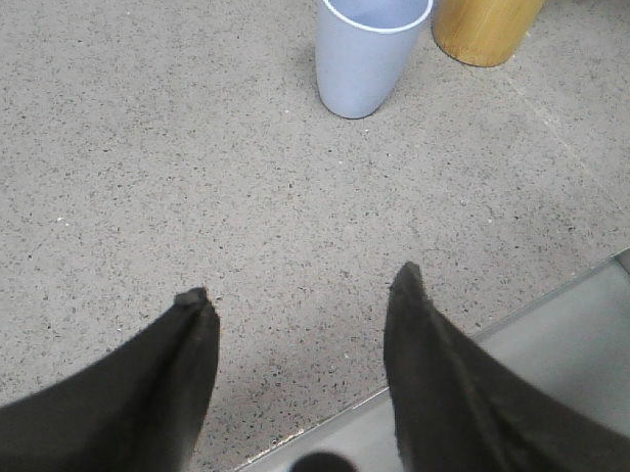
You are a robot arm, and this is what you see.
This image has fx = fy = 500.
Input: Find the distance between the surface at (504, 202) and the camera. Use a full sentence.
Output: The scene depth at the surface at (504, 202) is 39.9 cm.
Input: How far back from the lens is the surface at (362, 143)? Use a full sentence.
Output: The z-distance from the camera to the surface at (362, 143) is 41.0 cm.
Input: Between the surface at (362, 143) and the surface at (492, 226), what's the distance? Use a full sentence.
Output: The surface at (492, 226) lies at a distance from the surface at (362, 143) of about 12.1 cm.
Input: What's the distance between the surface at (233, 349) and the surface at (254, 360)? Use a full sentence.
Output: Measured in 3D, the distance from the surface at (233, 349) to the surface at (254, 360) is 1.5 cm.
Input: camera to the surface at (492, 226) distance pls
Use a full sentence.
Output: The depth of the surface at (492, 226) is 38.8 cm.
Input: For this image, is the surface at (233, 349) less than 10 cm away from the camera? Write 1 for yes and 0 for no.
Output: 0
